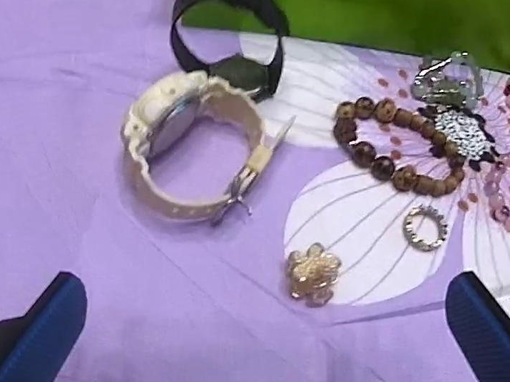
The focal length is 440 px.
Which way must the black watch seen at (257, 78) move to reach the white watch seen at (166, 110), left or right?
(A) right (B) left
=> B
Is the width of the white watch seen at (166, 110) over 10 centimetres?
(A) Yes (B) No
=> B
